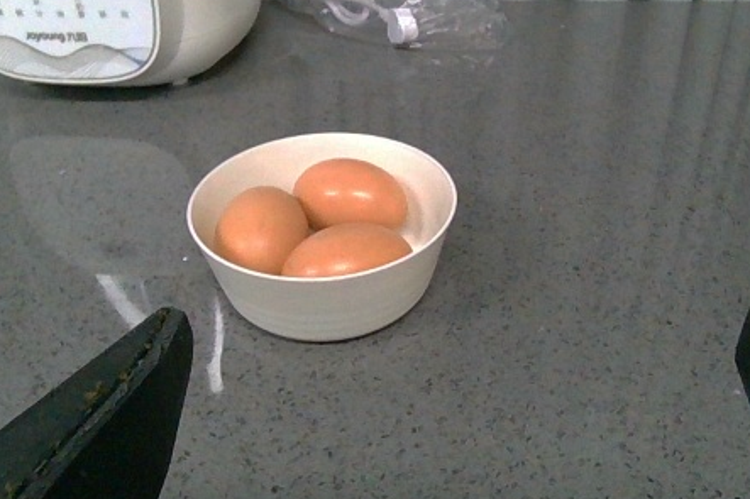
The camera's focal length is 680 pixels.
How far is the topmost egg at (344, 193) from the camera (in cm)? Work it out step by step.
Physical size ~ 5.3 cm
Edge pixels: (293, 194), (403, 192)
Size in pixels = sqrt((403 - 293)**2 + (194 - 192)**2) = 110 px
Depth = focal length * physical size / size in pixels = 680 * 5.3 / 110 = 32.8 cm
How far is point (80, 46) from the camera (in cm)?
46.2
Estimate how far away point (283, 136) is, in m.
0.451
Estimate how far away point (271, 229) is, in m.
0.290
